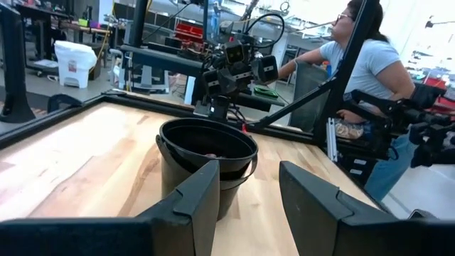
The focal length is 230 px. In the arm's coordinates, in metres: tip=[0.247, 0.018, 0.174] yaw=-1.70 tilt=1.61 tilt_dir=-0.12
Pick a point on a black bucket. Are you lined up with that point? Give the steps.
Black bucket: pixel (192, 138)
Spot straight below the gripper: below the image
Offset right in the image: about -0.056 m
Offset up in the image: about 0.279 m
Image right, in the arm's axes = (cos(yaw), sin(yaw)) = (cos(-1.70), sin(-1.70)) = (-0.129, -0.992)
Image up, in the arm's axes = (-sin(yaw), cos(yaw)) = (0.992, -0.129)
Move = offset right * image right + offset up * image up = -0.056 * (-0.129, -0.992) + 0.279 * (0.992, -0.129) = (0.284, 0.020) m
Goal = tip + move = (0.247, 0.018) + (0.284, 0.020) = (0.531, 0.038) m
Length of the move = sqrt(0.284^2 + 0.020^2) = 0.285 m
Lined up (within 0.02 m)? 0.285 >= 0.02, so no
